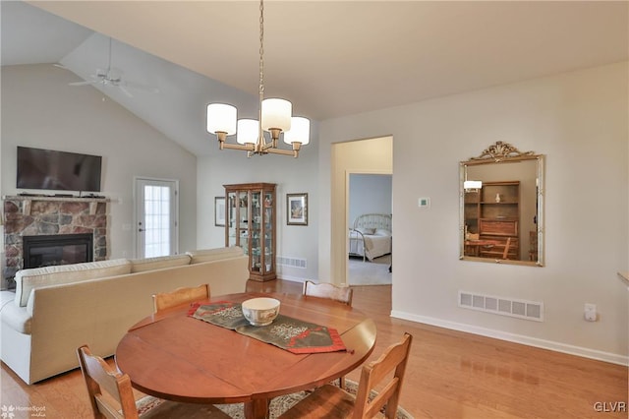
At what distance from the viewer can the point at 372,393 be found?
7.25 feet

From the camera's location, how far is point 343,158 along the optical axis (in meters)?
5.00

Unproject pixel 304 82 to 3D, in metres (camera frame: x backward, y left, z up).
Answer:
(-3.25, 0.11, 1.31)

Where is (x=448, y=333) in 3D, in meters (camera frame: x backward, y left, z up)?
(-3.30, -1.40, -1.30)

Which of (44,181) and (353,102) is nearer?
(353,102)

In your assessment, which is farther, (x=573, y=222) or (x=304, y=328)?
(x=573, y=222)

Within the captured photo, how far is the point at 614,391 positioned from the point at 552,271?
100 centimetres

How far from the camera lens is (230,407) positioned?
7.00ft

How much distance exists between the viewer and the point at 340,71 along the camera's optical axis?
2990 millimetres

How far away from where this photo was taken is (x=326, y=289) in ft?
7.12

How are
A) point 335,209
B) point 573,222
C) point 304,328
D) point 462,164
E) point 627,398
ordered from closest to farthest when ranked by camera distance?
point 304,328 < point 627,398 < point 573,222 < point 462,164 < point 335,209

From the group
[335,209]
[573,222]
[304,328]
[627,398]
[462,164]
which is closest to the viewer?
[304,328]

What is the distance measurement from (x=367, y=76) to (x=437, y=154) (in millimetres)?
1201

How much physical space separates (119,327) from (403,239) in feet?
9.90

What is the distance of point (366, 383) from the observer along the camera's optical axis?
1031 millimetres

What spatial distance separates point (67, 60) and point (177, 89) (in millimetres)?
1999

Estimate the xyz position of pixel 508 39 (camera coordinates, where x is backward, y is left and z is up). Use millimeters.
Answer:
(-2408, -1475, 1288)

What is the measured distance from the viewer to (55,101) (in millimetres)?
5363

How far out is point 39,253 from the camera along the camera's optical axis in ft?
17.0

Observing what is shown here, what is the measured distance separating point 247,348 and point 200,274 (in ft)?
7.20

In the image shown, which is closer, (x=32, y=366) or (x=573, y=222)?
(x=32, y=366)

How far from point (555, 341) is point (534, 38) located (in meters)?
2.63

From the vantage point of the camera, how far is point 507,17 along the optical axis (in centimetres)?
213
